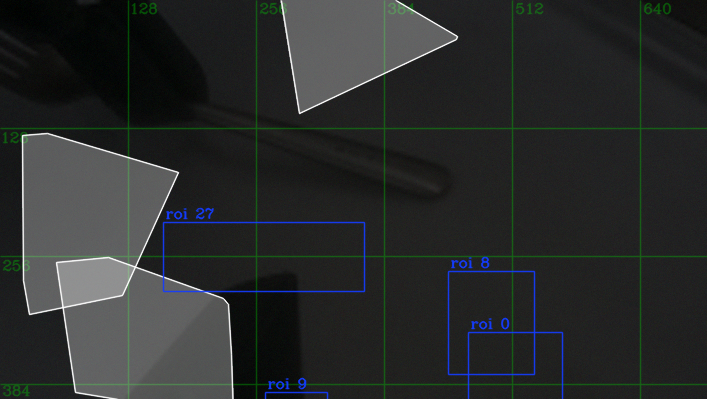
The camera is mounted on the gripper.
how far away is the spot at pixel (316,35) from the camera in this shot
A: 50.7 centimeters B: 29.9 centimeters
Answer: B
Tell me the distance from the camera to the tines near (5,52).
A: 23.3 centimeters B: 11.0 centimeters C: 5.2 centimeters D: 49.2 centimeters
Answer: A
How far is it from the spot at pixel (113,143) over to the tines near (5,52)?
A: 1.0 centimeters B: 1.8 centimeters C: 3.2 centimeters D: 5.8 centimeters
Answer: D
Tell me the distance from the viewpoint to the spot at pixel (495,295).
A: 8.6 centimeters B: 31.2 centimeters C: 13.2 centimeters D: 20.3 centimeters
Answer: D
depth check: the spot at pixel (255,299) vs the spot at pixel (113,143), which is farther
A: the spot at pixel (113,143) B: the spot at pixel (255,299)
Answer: A
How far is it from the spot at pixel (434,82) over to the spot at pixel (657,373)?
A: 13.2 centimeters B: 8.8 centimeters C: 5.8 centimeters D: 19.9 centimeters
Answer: A
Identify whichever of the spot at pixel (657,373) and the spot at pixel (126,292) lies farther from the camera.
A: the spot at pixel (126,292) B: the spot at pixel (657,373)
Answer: A
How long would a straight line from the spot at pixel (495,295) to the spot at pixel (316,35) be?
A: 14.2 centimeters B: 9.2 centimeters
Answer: A
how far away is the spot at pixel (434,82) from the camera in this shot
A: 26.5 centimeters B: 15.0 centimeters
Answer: A
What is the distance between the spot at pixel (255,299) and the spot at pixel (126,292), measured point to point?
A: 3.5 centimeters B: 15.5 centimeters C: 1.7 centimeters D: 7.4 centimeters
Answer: B
